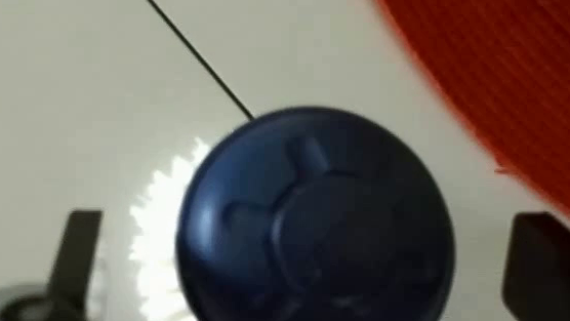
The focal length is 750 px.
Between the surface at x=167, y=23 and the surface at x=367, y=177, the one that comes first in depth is the surface at x=367, y=177.
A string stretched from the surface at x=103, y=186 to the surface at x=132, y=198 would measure 0.009 m.
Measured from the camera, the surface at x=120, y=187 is 0.216 m away.
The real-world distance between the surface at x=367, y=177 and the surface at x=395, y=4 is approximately 0.106 m.
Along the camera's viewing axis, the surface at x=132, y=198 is 0.216 m out.
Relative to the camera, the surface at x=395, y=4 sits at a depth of 0.242 m.
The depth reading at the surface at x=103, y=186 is 0.215 m.
